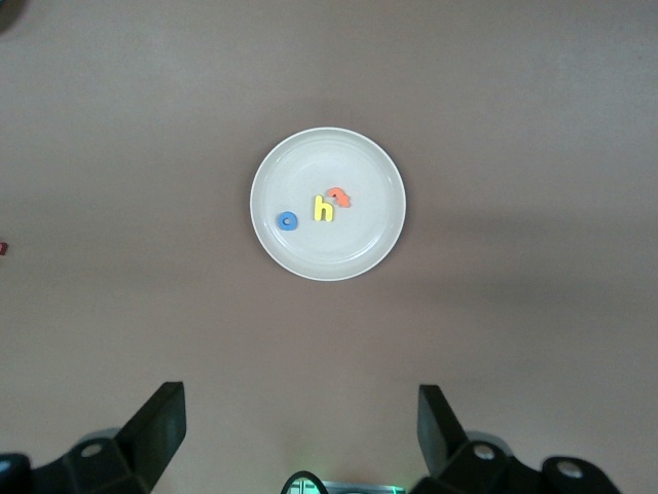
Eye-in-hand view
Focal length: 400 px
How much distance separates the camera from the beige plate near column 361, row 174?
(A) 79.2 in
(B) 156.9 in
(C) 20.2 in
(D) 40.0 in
C
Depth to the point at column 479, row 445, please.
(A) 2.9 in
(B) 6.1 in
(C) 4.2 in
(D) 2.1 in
C
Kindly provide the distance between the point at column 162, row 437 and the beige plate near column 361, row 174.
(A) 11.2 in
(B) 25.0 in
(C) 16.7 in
C
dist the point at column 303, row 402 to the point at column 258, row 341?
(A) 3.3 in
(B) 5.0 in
B
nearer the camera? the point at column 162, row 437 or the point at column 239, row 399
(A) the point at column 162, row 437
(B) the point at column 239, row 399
A
